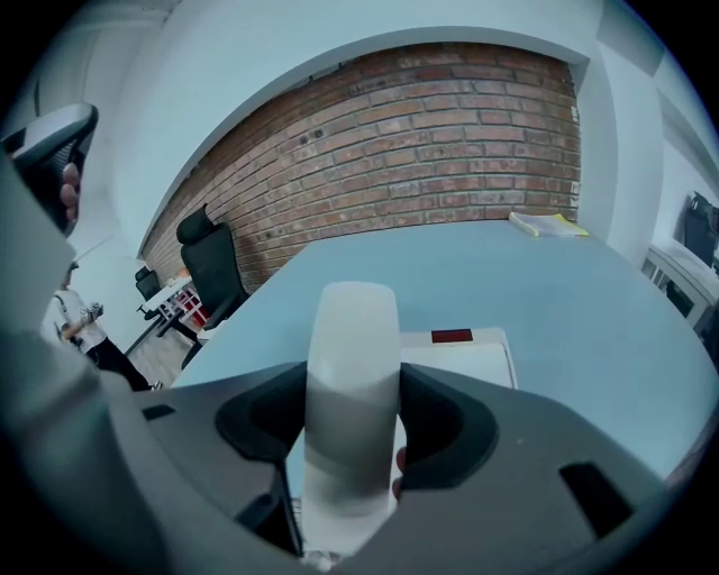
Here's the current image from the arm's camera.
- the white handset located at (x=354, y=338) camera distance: 86 millimeters
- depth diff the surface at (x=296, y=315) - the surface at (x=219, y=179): -364 millimeters
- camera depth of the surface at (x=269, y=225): 814 millimeters
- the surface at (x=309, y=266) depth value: 544 millimeters
